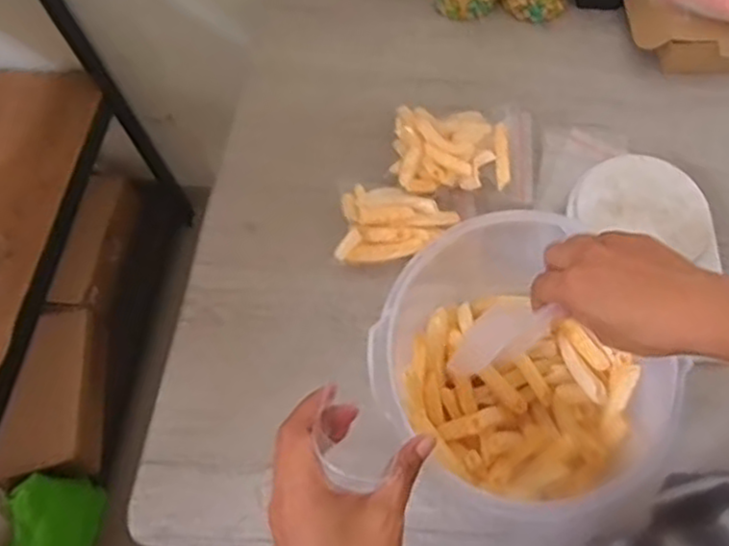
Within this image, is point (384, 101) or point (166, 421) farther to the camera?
point (384, 101)

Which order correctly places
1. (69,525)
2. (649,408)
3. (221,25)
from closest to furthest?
(649,408) → (221,25) → (69,525)

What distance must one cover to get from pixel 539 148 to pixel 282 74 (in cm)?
31.4

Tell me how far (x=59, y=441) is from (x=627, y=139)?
0.98 m

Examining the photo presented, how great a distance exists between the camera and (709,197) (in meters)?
0.74

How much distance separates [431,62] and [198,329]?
39.6 centimetres

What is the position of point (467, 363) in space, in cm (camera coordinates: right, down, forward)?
(9.1, 7.5, 62.5)

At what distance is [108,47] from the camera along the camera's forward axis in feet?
3.74

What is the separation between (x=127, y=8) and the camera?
3.477ft

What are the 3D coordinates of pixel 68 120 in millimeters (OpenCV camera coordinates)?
(-463, -251, 1202)

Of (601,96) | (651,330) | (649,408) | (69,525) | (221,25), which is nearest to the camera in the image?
(651,330)

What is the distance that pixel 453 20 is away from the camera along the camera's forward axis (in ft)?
2.82

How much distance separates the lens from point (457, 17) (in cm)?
85.8

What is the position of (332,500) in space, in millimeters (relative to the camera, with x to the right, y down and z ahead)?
(-14, 126, 443)

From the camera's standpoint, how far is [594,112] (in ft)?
2.58

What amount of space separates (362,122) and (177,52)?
0.47 m

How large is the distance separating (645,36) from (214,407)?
617mm

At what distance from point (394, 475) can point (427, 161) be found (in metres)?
0.36

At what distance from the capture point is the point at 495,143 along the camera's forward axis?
0.74 metres

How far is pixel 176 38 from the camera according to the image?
1.12m

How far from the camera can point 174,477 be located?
684mm

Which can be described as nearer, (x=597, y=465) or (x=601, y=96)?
(x=597, y=465)

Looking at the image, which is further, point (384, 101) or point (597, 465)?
point (384, 101)
